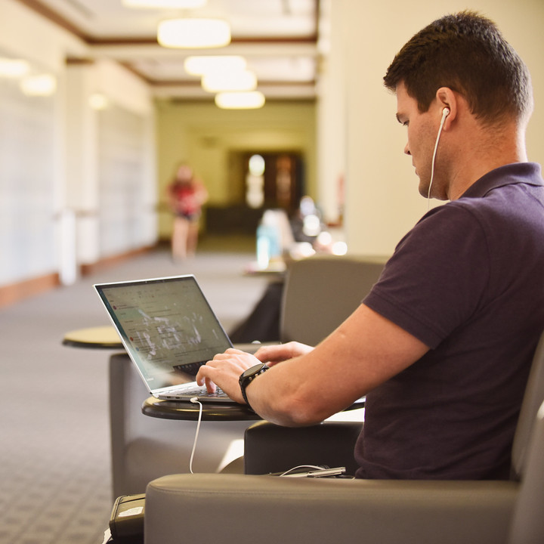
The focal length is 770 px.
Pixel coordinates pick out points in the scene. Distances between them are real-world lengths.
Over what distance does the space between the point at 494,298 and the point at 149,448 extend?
1560mm

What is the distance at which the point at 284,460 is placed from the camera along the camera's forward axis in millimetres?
1763

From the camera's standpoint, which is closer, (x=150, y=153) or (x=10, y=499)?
(x=10, y=499)

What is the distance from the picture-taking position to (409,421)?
1276 mm

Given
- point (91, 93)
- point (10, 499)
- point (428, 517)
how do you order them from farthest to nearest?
point (91, 93)
point (10, 499)
point (428, 517)

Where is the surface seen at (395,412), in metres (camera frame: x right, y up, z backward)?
(0.21, -0.24, -1.30)

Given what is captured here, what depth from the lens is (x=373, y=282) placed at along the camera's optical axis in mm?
2545

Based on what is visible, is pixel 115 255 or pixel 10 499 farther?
pixel 115 255

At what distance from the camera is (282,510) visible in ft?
3.81

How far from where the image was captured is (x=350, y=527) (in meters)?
1.16

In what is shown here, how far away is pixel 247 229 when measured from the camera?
2238 cm

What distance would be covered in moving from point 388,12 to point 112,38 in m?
8.79

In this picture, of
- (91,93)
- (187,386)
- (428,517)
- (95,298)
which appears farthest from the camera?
(91,93)

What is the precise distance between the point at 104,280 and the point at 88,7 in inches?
144

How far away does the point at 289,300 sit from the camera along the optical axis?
8.87ft

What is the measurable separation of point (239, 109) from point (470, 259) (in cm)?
1856

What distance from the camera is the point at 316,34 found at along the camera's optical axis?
11234 mm

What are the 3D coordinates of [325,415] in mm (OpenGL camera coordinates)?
(89, -238, -1285)

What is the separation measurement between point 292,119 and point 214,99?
198cm

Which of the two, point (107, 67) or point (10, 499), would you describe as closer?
point (10, 499)

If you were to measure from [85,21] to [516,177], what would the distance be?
33.5 feet

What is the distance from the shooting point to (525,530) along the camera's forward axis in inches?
39.2

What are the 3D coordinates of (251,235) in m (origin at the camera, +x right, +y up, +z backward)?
(-0.60, 1.05, -22.14)
